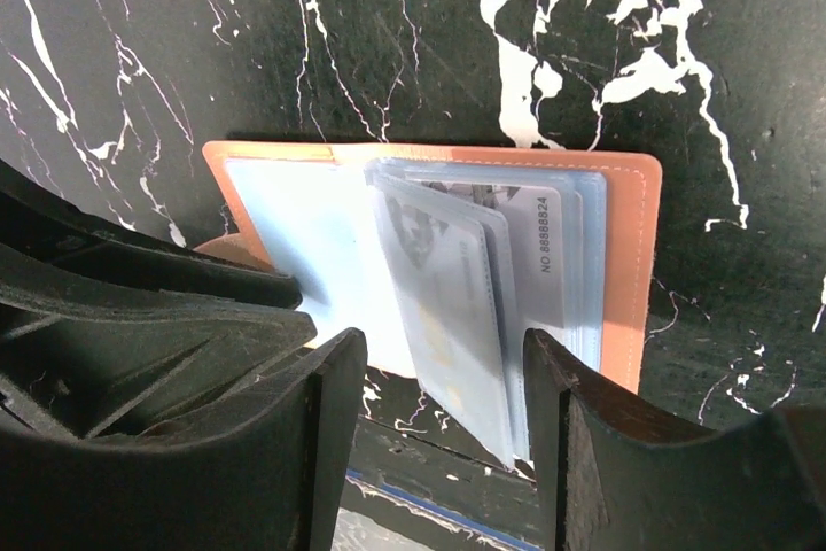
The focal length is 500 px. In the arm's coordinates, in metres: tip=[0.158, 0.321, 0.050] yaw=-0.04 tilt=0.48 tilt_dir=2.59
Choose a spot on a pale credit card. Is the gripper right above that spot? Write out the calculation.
Pale credit card: pixel (450, 299)
Spot straight below the gripper: (461, 309)
Error right in the image: about -0.005 m
Error up in the image: about 0.002 m
Image right, in the arm's axes = (cos(yaw), sin(yaw)) = (cos(-0.04), sin(-0.04)) = (0.999, -0.040)
Image up, in the arm's axes = (-sin(yaw), cos(yaw)) = (0.040, 0.999)
Move = error right * image right + error up * image up = -0.005 * (0.999, -0.040) + 0.002 * (0.040, 0.999) = (-0.005, 0.002) m
Target = tip + move = (0.158, 0.321) + (-0.005, 0.002) = (0.153, 0.323) m
Length of the move = sqrt((-0.005)^2 + 0.002^2) = 0.005 m
Lined up (within 0.02 m)? 0.005 < 0.02, so yes
